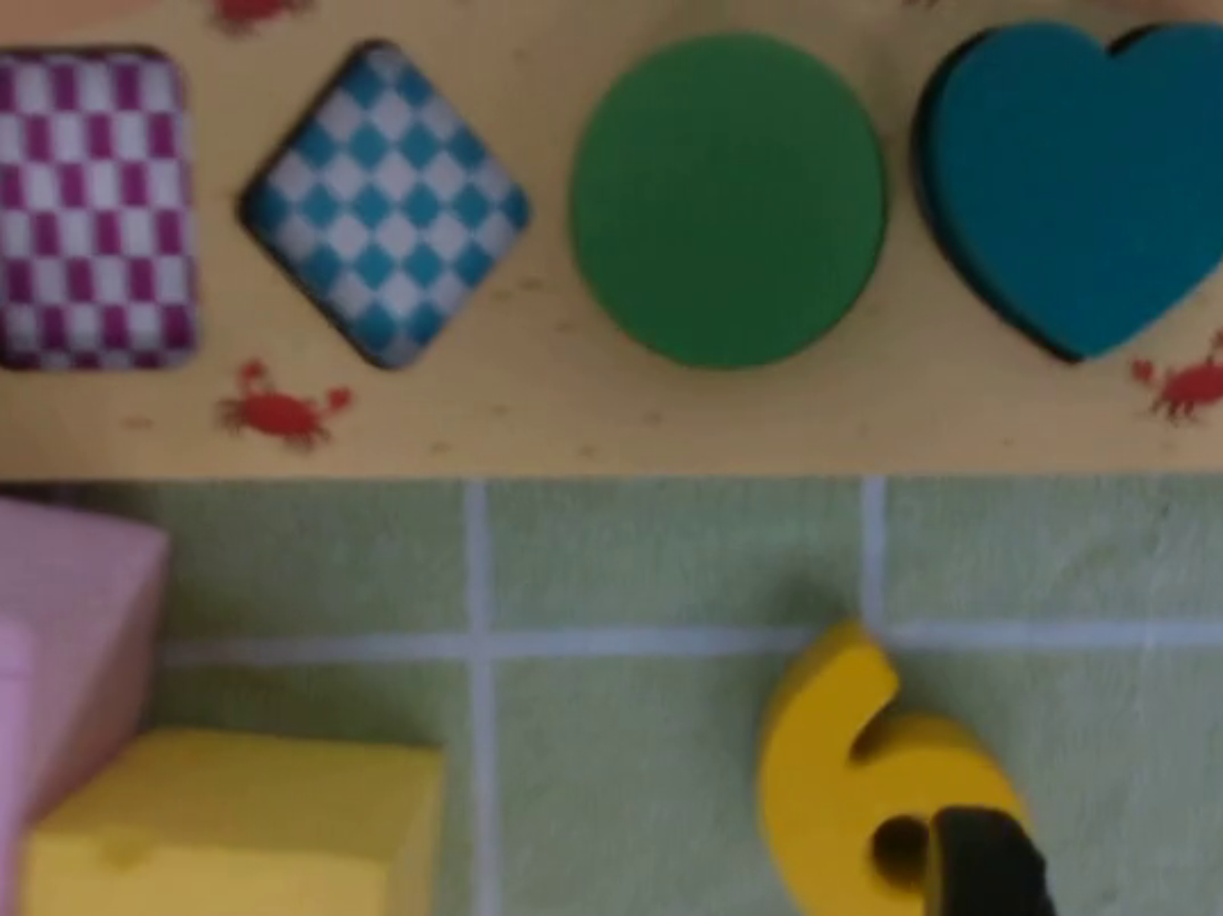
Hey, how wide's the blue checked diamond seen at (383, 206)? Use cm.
2.7

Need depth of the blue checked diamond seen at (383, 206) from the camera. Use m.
0.162

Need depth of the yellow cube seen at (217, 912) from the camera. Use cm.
13.8

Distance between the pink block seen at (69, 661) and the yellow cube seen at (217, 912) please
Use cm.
2.9

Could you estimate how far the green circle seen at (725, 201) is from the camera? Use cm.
15.0

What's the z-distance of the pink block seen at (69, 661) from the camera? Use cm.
14.1

